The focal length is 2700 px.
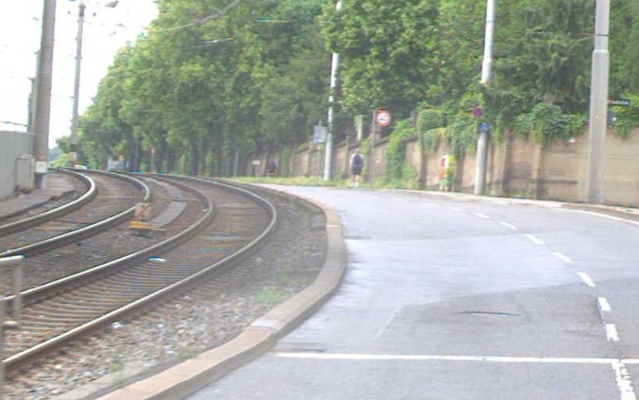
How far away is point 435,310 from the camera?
1261 inches

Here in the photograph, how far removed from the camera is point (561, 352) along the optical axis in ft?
83.9

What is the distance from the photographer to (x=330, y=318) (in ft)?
99.0

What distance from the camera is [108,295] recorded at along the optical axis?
115 feet

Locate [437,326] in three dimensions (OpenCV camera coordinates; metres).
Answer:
(1.27, 1.36, 29.19)

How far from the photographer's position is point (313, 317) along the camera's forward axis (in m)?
28.9

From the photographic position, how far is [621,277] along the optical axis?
40.4 meters

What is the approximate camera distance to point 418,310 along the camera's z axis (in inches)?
1256

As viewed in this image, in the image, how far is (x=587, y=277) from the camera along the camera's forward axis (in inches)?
1586

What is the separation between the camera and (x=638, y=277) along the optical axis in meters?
40.6
